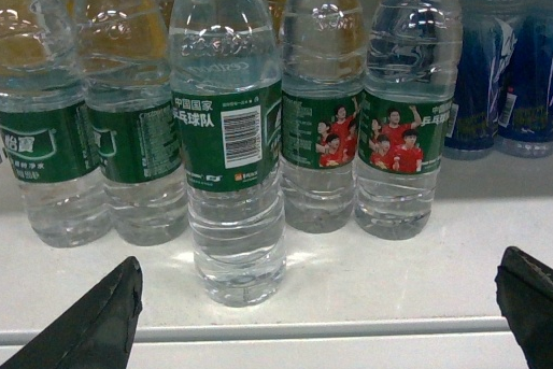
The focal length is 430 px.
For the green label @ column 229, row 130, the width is 53 mm.
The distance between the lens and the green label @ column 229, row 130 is 213 mm.
